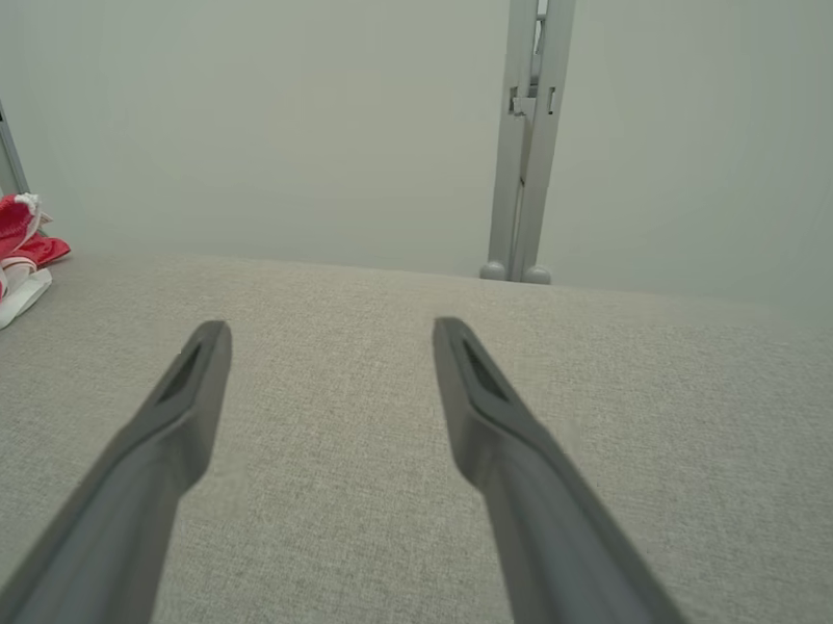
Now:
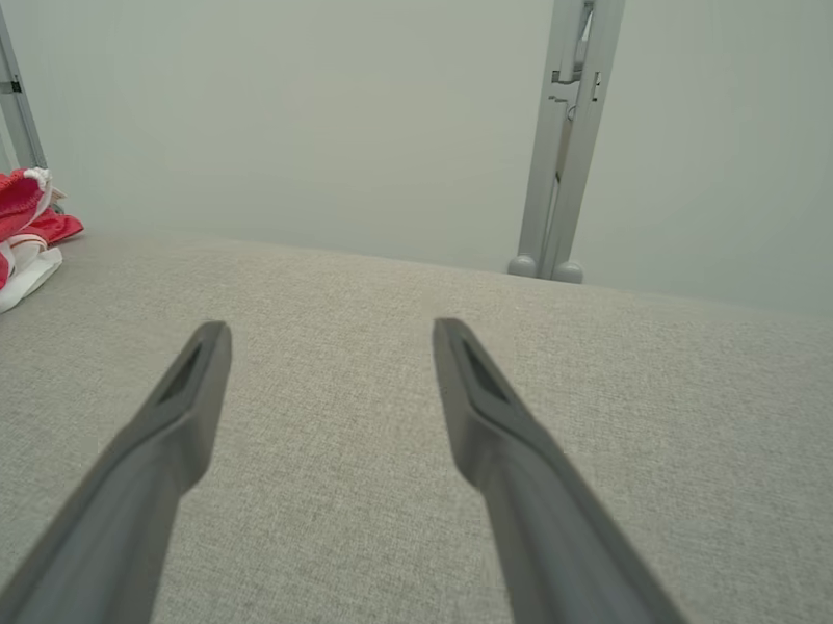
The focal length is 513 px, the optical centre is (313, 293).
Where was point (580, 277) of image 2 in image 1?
[548, 279]
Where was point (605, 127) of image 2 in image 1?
[561, 138]
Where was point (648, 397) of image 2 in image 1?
[595, 380]
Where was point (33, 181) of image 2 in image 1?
[24, 206]
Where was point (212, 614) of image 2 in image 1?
[207, 584]
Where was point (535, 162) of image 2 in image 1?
[498, 173]
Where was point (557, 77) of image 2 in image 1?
[515, 92]
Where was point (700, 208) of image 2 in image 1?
[653, 211]
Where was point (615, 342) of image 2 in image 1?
[567, 334]
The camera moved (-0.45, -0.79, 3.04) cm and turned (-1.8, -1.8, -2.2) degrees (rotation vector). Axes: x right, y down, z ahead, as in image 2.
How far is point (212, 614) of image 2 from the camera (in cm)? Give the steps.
In image 1: (207, 584)
Lens distortion: small
Corrected for the turn = (207, 584) rotated by (1.8, 1.8, 2.2) degrees = (215, 558)
Disparity in y = 558 - 614 = -56 px
Pixels from centre = 558 - 293 = 265 px
Depth = (focal length * move down - pixels from centre * move ahead) / disparity = (513 * (-0.79) - 265 * 3.04) / (-56) = (-405.27 - 805.6) / (-56) = -1210.87 / (-56) = 21.6 cm
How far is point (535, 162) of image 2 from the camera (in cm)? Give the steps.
In image 1: (498, 173)
Lens distortion: small
Corrected for the turn = (498, 173) rotated by (1.8, 1.8, 2.2) degrees = (523, 162)
Disparity in x = 523 - 535 = -12 px
Pixels from centre = 523 - 313 = 210 px
Depth = (focal length * move right - pixels from centre * move ahead) / disparity = (513 * (-0.45) - 210 * 3.04) / (-12) = (-230.85 - 638.4) / (-12) = -869.25 / (-12) = 72.4 cm
